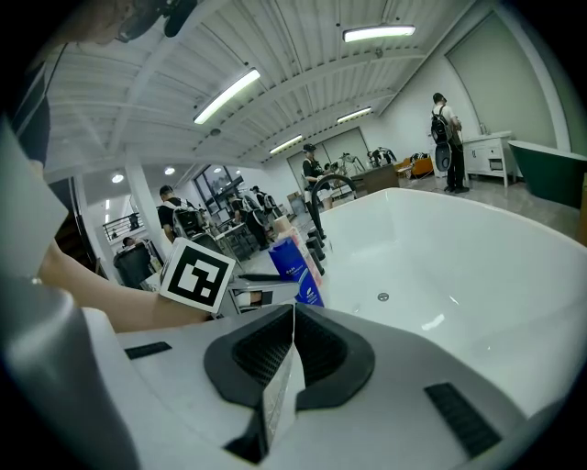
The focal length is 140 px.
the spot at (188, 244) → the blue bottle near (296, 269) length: 6.9 in
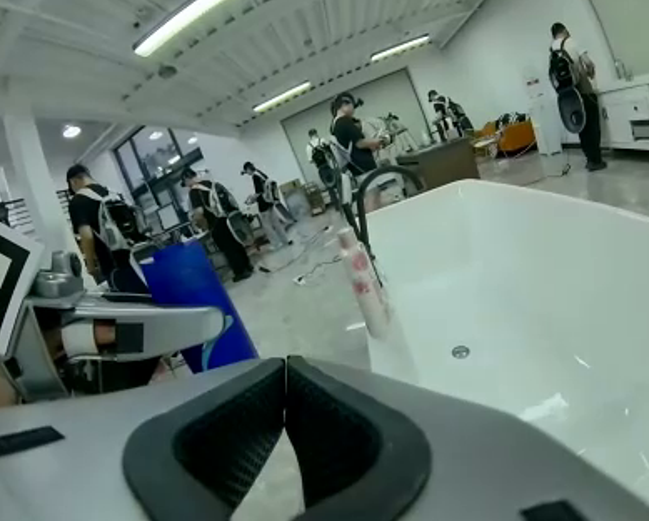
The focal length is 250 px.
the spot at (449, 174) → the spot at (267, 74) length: 143.5 in
